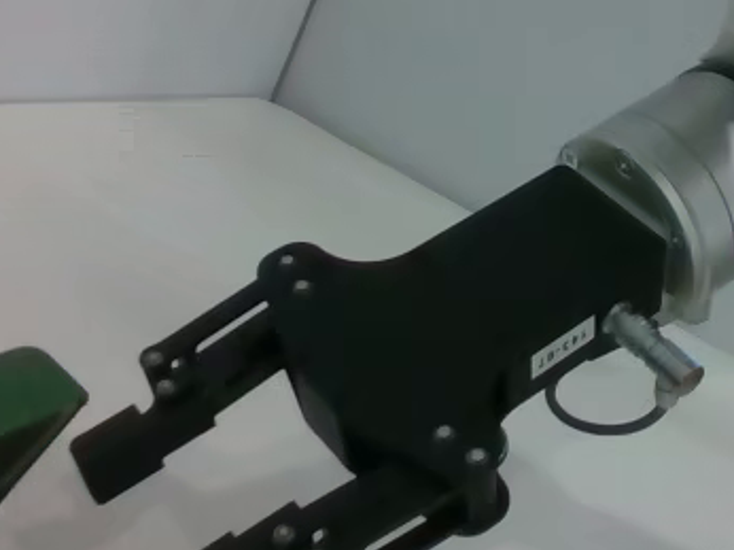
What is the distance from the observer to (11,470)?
27.7cm

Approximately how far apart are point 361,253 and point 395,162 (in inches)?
7.98

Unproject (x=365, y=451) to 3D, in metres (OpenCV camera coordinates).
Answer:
(0.000, 0.040, 0.296)

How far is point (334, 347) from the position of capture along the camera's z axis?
0.308 meters

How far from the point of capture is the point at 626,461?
0.574 metres

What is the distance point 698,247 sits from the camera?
12.83 inches

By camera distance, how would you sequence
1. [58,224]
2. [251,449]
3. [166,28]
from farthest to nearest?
[166,28]
[58,224]
[251,449]

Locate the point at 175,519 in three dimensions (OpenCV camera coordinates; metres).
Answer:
(-0.056, 0.072, 0.386)

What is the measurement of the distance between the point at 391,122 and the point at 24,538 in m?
0.560

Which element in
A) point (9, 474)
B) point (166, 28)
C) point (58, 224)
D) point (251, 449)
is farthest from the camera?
point (166, 28)

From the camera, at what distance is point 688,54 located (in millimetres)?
791

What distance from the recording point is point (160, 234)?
0.584 m

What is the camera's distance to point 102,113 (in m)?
0.703

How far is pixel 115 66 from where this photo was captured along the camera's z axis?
2.326ft

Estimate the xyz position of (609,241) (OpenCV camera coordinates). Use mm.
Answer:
(62, -9, 327)

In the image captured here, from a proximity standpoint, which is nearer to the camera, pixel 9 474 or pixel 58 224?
pixel 9 474

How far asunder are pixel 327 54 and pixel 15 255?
42.0 cm

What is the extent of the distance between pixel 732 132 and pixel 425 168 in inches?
21.14

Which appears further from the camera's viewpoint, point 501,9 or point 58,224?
point 501,9

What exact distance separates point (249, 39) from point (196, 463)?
18.16 inches

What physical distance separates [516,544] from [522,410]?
0.407ft

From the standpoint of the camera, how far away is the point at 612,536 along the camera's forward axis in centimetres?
49.8

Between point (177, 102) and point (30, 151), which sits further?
point (177, 102)
